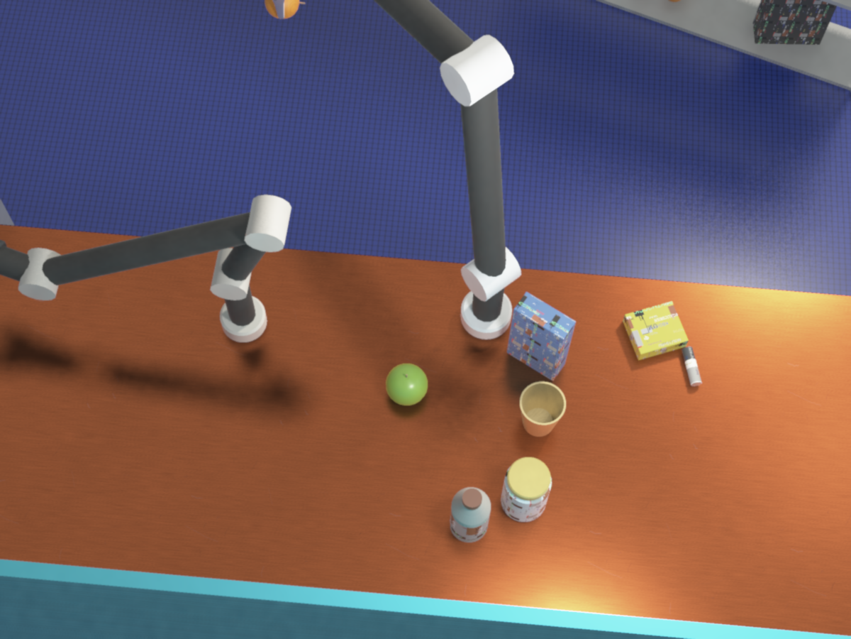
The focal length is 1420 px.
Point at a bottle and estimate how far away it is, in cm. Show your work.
Location: (469, 514)
Edge pixels: (451, 513), (488, 516)
Apparent size = sqrt((488 - 451)^2 + (516 - 513)^2) = 37 px
Physical size ≈ 5.7 cm
Distance from the camera = focal length * physical size / apparent size = 1420 * 5.7 / 37 = 218.8 cm
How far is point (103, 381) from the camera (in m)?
2.369
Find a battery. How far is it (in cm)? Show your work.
Location: (691, 366)
Edge pixels: (686, 347), (696, 385)
Apparent size = sqrt((696 - 686)^2 + (385 - 347)^2) = 39 px
Physical size ≈ 6.7 cm
Distance from the camera = focal length * physical size / apparent size = 1420 * 6.7 / 39 = 243.9 cm
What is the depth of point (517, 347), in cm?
235.3
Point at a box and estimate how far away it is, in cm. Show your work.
Location: (655, 330)
Edge pixels: (630, 337), (681, 323)
Apparent size = sqrt((681 - 630)^2 + (337 - 323)^2) = 53 px
Physical size ≈ 9.1 cm
Distance from the camera = focal length * physical size / apparent size = 1420 * 9.1 / 53 = 243.8 cm
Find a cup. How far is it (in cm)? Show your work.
Location: (541, 407)
Edge pixels: (525, 427), (555, 385)
Apparent size = sqrt((555 - 525)^2 + (427 - 385)^2) = 52 px
Physical size ≈ 8.4 cm
Distance from the camera = focal length * physical size / apparent size = 1420 * 8.4 / 52 = 229.4 cm
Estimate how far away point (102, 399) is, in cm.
235.6
